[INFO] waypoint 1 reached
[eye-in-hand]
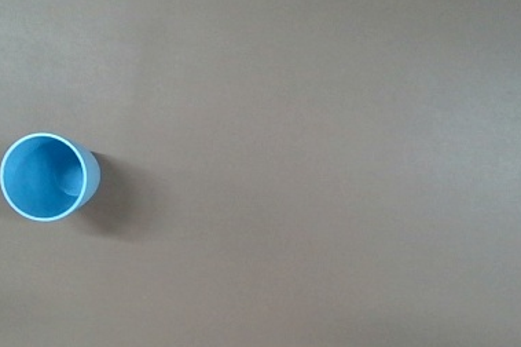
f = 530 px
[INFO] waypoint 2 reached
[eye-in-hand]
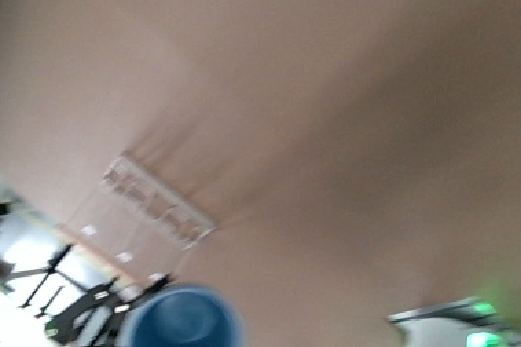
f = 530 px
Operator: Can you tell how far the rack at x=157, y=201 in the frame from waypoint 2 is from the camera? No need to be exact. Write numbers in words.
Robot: One thousand ninety-three millimetres.
